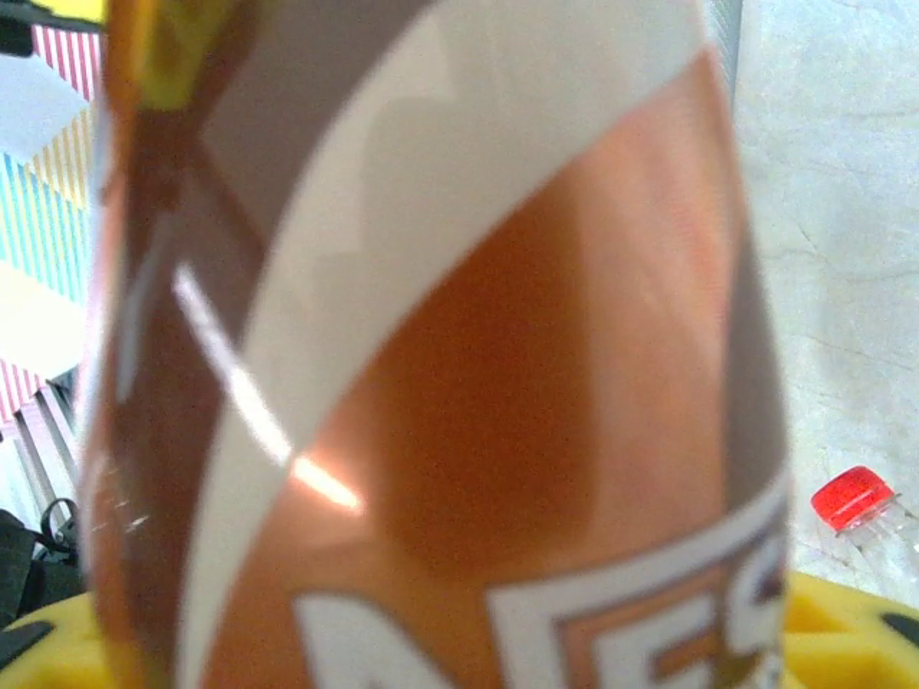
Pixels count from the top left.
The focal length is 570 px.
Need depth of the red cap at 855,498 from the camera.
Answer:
about 24.2 cm
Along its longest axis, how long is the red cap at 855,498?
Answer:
about 3.0 cm
